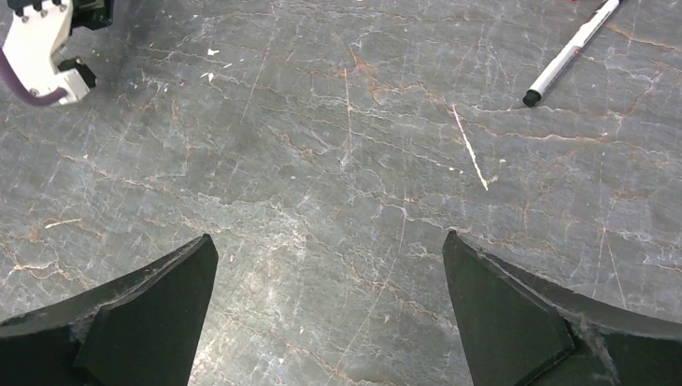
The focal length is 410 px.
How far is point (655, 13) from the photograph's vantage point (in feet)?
0.96

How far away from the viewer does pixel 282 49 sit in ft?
1.11

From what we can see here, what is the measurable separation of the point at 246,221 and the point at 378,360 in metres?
0.14

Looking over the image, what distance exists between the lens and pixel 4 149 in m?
0.36

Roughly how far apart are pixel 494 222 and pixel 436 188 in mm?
44

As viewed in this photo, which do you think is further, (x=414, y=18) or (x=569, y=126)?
(x=414, y=18)

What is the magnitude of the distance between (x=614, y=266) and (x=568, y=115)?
0.10 meters

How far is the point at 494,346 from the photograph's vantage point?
10.3 centimetres

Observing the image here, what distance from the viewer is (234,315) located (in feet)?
0.92

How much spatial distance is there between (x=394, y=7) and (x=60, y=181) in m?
0.32

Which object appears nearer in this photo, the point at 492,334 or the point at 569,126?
the point at 492,334

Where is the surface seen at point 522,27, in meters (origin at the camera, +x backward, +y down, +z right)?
(-0.308, -0.125, 0.138)

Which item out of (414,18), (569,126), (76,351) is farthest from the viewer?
(414,18)

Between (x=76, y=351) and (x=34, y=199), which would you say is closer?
(x=76, y=351)

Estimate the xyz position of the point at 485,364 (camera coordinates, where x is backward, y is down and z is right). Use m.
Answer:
(-0.110, 0.047, 0.039)

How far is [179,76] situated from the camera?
0.35 m

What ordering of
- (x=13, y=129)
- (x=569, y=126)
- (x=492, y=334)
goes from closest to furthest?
(x=492, y=334) → (x=569, y=126) → (x=13, y=129)

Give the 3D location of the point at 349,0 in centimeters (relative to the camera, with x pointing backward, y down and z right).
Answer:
(-34.3, -16.3, 0.7)

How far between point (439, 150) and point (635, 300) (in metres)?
0.15

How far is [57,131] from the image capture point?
0.36m

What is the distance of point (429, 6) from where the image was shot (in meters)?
0.33

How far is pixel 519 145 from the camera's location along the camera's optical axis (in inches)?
11.12

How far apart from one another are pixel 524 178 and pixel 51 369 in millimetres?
275
